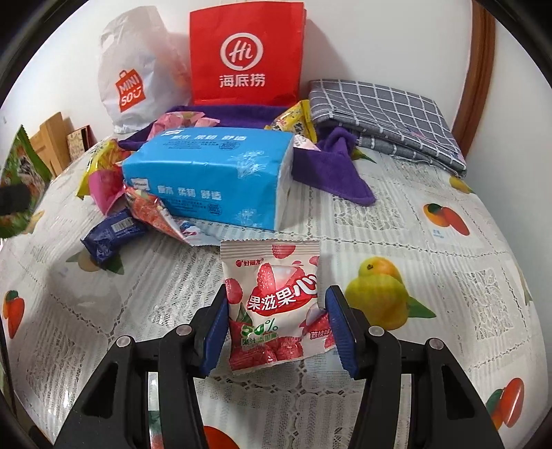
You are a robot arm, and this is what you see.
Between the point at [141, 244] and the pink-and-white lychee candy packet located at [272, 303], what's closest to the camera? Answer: The pink-and-white lychee candy packet located at [272, 303].
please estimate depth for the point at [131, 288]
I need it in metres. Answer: Approximately 0.126 m.
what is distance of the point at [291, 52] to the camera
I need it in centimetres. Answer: Approximately 28.4 cm.
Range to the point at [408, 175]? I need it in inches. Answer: Approximately 10.8 in.
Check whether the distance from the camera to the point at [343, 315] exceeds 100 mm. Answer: No.
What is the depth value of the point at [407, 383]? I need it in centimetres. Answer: Approximately 8.9 cm.
